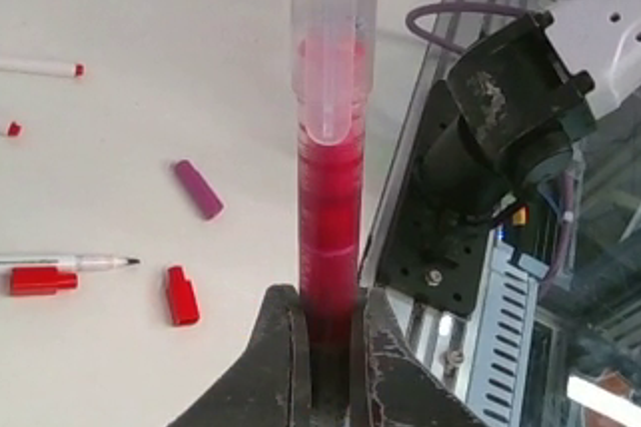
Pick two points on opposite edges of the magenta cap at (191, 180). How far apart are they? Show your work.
Actual span ≈ 4.3 cm
Endpoints: (179, 161), (215, 215)
Apparent span = √((215 − 179)² + (215 − 161)²) = 65 px
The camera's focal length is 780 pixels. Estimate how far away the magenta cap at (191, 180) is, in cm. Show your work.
Depth = focal length × actual span ÷ apparent span = 780 × 4.3 ÷ 65 = 51.6 cm
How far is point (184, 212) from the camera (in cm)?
48.0
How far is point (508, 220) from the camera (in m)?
0.588
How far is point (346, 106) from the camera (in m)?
0.105
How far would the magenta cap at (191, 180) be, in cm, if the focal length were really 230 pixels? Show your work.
Depth = focal length × actual span ÷ apparent span = 230 × 4.3 ÷ 65 = 15.2 cm
